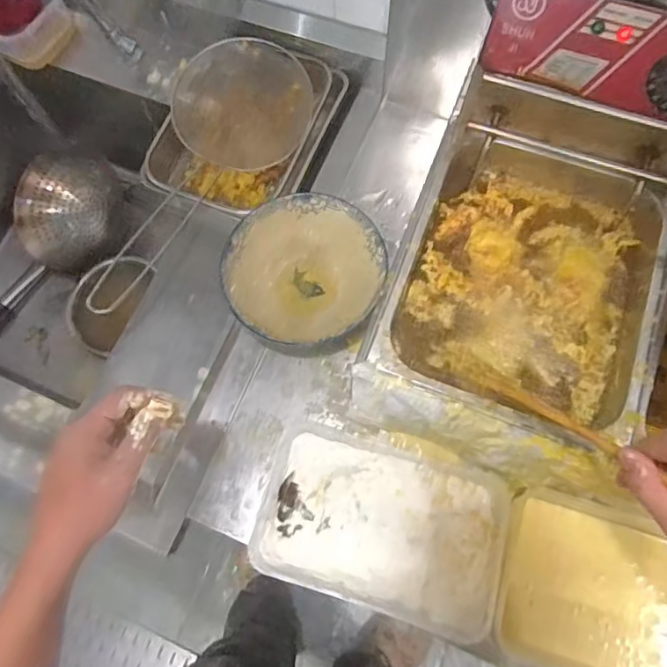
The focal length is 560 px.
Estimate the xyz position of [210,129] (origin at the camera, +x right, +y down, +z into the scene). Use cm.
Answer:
(-19.5, -32.4, 85.9)

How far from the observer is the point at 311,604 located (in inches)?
60.75

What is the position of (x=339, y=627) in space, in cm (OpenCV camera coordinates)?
(1.2, 75.8, 152.8)

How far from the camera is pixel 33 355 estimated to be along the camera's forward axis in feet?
3.857

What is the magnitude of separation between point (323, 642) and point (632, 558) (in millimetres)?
1088

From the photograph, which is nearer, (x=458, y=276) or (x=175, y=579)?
(x=458, y=276)

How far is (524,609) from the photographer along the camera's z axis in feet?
2.101

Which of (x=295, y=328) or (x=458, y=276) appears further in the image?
(x=295, y=328)

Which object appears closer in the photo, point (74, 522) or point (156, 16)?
point (74, 522)

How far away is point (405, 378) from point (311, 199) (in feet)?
0.949

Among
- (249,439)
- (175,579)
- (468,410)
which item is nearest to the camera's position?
(468,410)

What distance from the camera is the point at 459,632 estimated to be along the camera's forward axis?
1.959ft

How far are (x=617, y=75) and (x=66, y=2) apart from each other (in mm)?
917

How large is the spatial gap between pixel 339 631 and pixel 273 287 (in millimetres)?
1140

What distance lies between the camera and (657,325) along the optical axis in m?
0.586

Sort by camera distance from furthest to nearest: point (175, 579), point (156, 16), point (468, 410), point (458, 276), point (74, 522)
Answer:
point (175, 579)
point (156, 16)
point (458, 276)
point (468, 410)
point (74, 522)

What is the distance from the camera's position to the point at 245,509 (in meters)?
0.717

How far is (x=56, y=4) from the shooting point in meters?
0.930

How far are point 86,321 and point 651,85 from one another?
39.04 inches

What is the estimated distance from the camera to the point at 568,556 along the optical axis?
25.71 inches

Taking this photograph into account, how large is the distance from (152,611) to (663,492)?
1.447 m

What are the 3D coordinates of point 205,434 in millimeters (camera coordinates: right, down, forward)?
(-167, 128, 737)

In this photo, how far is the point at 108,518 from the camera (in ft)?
1.384
